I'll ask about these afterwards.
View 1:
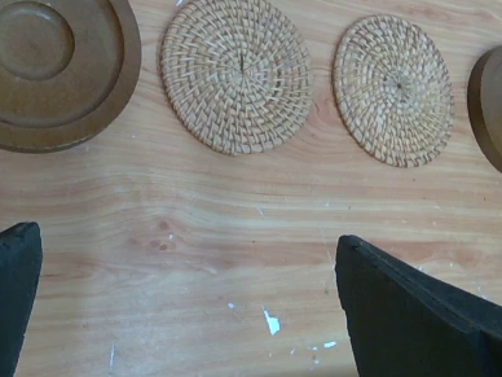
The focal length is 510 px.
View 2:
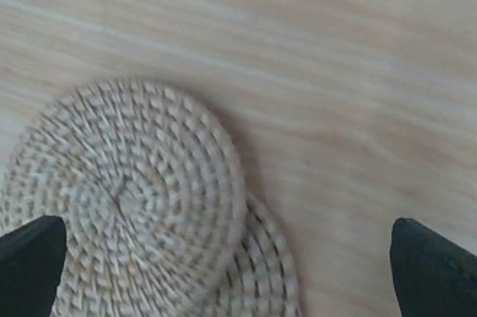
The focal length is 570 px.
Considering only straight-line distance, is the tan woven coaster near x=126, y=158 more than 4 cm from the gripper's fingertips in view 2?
yes

